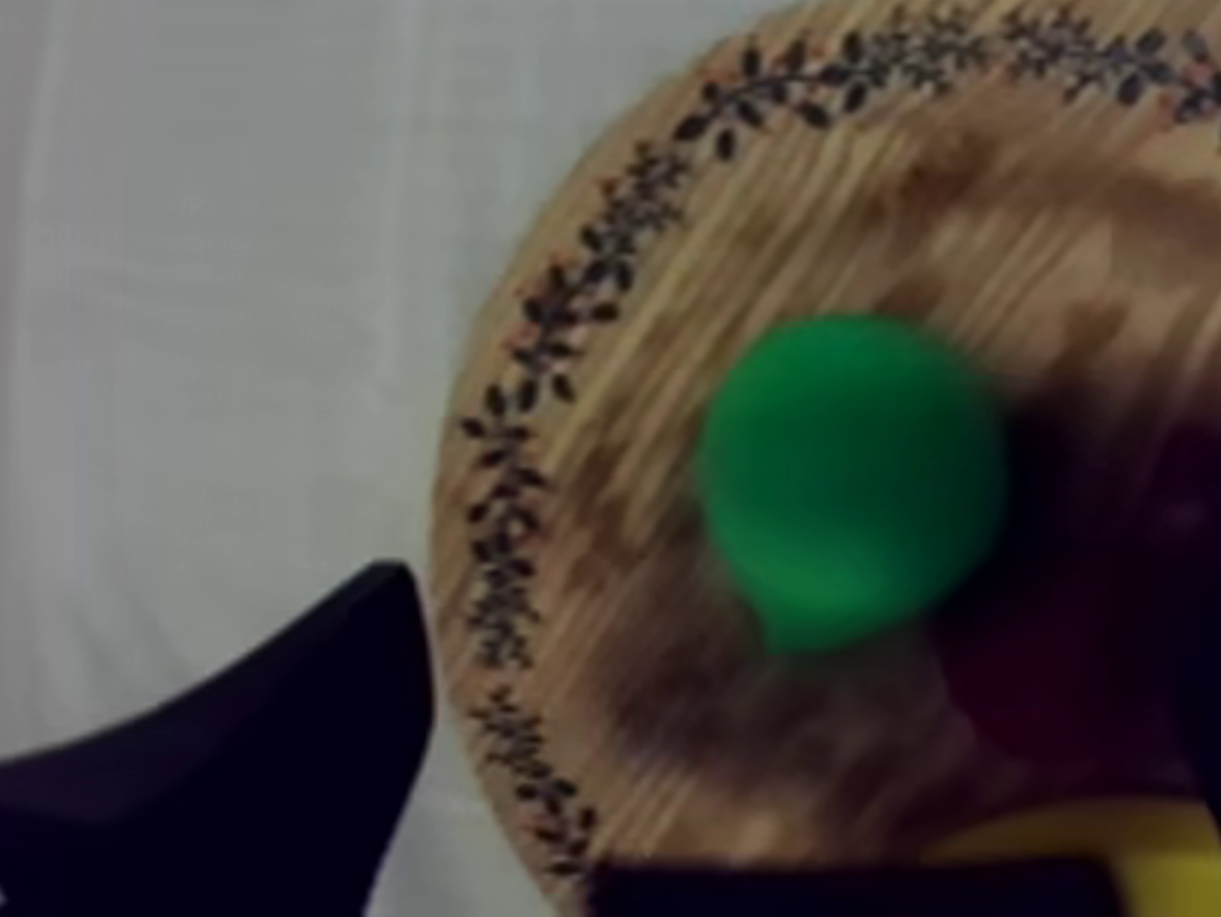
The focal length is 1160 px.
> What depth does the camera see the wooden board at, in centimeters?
Approx. 26.6 cm.
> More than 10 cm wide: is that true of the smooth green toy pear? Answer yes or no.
No.
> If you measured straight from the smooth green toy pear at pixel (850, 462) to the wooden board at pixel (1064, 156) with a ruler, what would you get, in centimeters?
Approx. 9.6 cm.
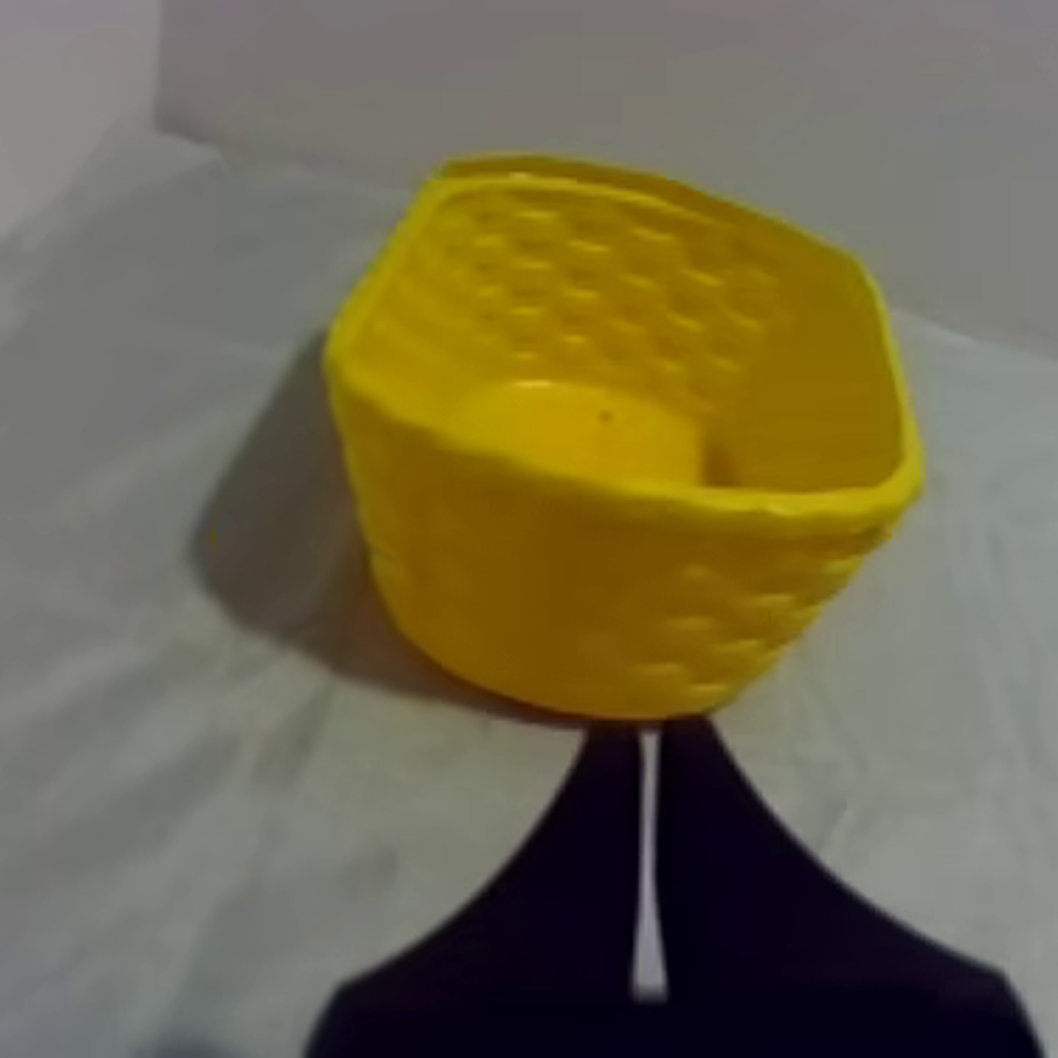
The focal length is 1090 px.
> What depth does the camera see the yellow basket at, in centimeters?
Approx. 52.4 cm.
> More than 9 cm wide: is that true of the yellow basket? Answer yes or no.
Yes.
